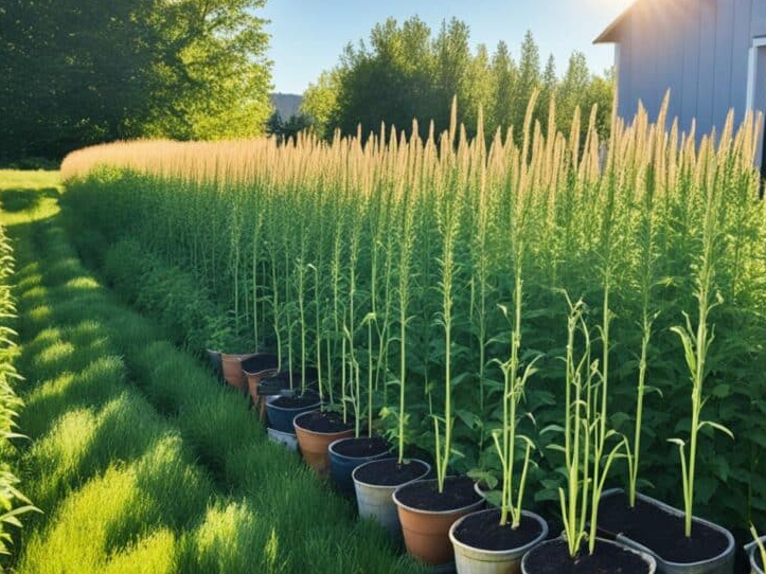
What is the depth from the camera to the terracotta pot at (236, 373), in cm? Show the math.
Edges: (236, 353), (236, 388)
Actual size across the line of sight ~ 29.8 cm
Size in pixels = 388 - 353 = 35 px
Focal length ~ 820 px
Depth = focal length * actual size / size in pixels = 820 * 29.8 / 35 = 698.2 cm
